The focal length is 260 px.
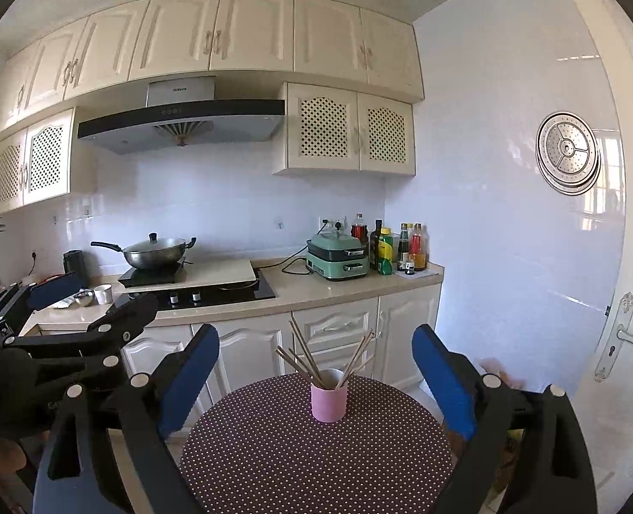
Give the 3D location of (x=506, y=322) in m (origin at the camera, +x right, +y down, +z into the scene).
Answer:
(0.818, 0.282, 0.887)

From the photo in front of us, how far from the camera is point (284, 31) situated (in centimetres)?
86.4

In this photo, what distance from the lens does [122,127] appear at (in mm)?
696

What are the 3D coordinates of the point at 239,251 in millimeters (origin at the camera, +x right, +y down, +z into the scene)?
(-439, -34, 1450)

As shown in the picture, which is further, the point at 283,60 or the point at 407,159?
the point at 407,159

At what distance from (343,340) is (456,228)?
0.763m

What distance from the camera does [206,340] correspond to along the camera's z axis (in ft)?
0.345

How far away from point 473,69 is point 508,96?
246 millimetres

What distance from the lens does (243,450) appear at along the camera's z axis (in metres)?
0.421

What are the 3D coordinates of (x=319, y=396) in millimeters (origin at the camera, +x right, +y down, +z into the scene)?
(6, 294, 499)

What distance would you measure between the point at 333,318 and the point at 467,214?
30.84 inches

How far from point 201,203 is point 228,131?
431 mm

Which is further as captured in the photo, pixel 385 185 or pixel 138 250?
pixel 385 185

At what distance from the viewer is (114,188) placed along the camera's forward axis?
1.115 meters

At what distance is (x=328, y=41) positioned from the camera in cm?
94.2

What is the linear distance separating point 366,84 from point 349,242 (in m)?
0.801

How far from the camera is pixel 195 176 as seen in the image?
4.200 ft

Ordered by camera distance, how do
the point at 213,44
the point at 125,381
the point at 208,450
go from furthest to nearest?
the point at 213,44 → the point at 208,450 → the point at 125,381

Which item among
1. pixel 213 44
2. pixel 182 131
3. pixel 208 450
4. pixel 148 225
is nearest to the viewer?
pixel 208 450

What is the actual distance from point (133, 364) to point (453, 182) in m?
1.676

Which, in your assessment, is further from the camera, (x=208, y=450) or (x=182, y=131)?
(x=182, y=131)

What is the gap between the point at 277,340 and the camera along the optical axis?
1.021m

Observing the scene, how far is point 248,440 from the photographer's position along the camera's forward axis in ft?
1.472
